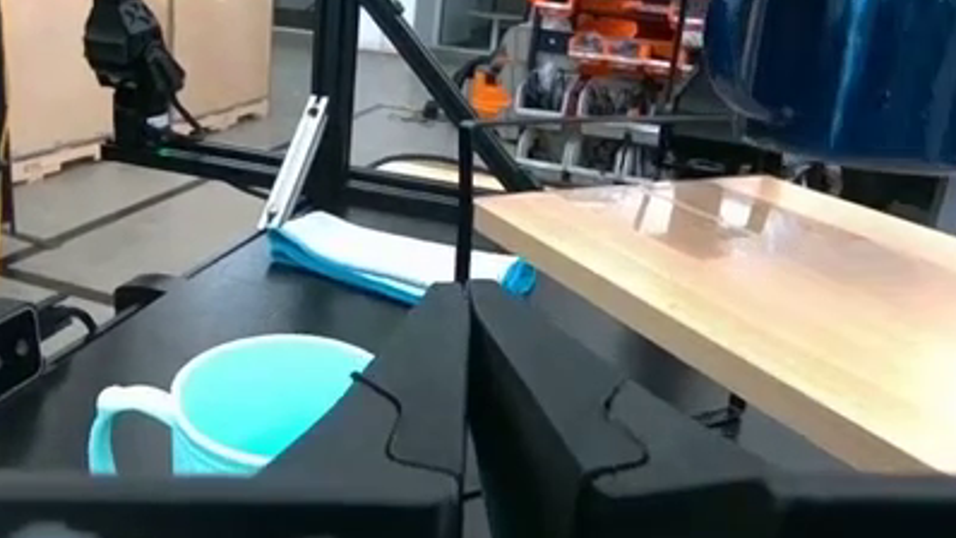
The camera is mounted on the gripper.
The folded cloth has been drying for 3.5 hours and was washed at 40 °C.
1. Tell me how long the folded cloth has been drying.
3.5 hours
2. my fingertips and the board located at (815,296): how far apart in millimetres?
212
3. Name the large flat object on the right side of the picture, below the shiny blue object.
A wooden board
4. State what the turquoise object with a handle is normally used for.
Holding drinks
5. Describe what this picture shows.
Black gripper fingers reach over a dark table with a turquoise mug, a folded white and blue cloth and a wooden board, in what looks like a workshop.
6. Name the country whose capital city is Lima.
Peru
